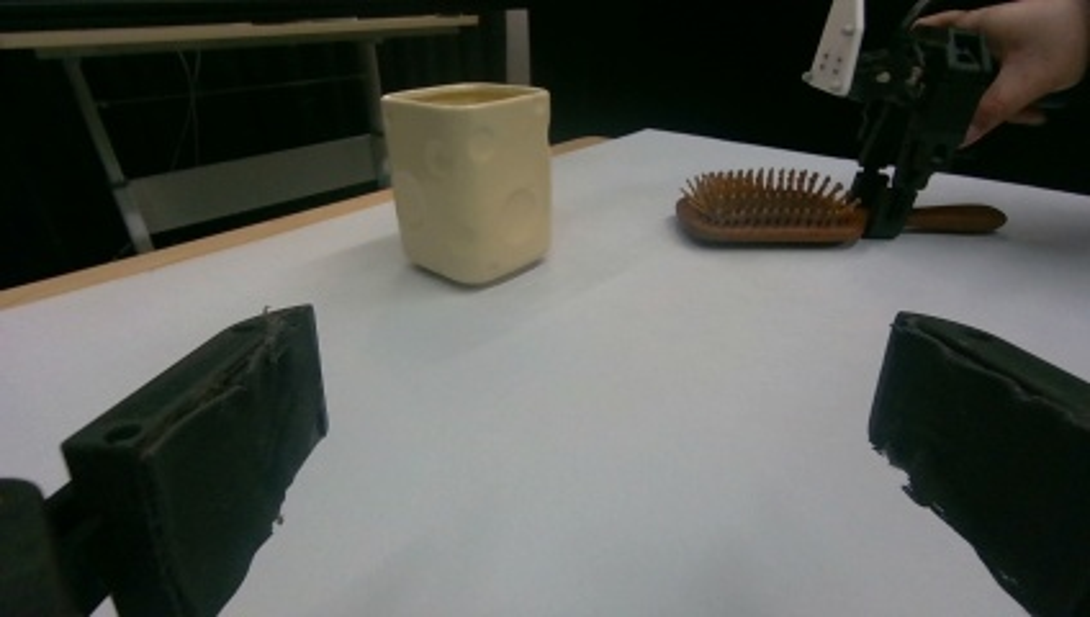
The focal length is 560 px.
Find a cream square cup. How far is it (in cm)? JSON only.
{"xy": [466, 129], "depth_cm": 29.8}
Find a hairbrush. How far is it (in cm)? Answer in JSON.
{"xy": [785, 206], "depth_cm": 39.9}
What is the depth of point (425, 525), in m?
0.193
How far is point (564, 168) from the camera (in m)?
0.595
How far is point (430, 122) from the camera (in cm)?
30.3
